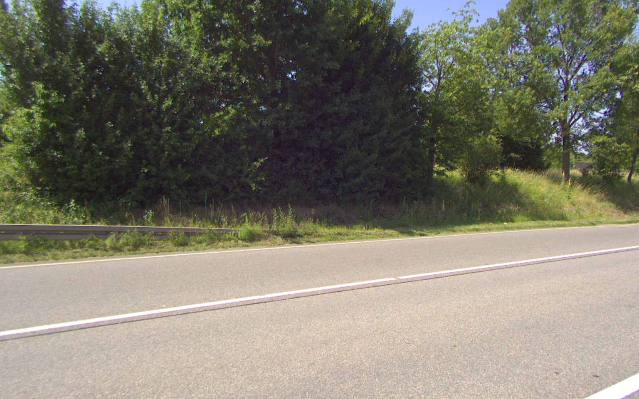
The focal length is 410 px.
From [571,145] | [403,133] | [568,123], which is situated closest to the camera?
[403,133]

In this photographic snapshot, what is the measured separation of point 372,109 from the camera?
53.1ft

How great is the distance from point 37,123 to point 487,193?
20.0 m

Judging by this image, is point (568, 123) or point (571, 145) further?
point (571, 145)

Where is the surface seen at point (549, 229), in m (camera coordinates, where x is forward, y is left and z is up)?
(15.16, -8.22, -1.03)

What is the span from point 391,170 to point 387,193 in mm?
1615

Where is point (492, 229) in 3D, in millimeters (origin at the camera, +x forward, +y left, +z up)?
(14541, -5988, -994)

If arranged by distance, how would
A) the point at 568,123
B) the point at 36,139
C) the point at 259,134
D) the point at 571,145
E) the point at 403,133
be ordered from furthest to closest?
1. the point at 571,145
2. the point at 568,123
3. the point at 403,133
4. the point at 259,134
5. the point at 36,139

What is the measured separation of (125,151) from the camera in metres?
12.8

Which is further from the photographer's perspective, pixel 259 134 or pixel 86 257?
pixel 259 134

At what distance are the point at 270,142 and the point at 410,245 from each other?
7205mm

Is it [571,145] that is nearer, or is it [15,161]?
[15,161]

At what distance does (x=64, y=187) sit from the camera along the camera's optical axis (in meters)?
12.1

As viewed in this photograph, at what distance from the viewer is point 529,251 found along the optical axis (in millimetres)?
9858

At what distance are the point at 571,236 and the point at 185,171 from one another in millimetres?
12106

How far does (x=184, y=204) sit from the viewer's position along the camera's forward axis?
513 inches

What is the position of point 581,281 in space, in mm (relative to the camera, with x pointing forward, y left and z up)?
(6823, -4185, -1261)

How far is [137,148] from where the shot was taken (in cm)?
1248

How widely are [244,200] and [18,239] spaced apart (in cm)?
727

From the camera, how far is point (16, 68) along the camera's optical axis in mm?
10652

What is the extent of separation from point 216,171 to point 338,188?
495 cm

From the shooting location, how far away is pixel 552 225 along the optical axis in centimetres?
1665

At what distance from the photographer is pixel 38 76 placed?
35.9 feet
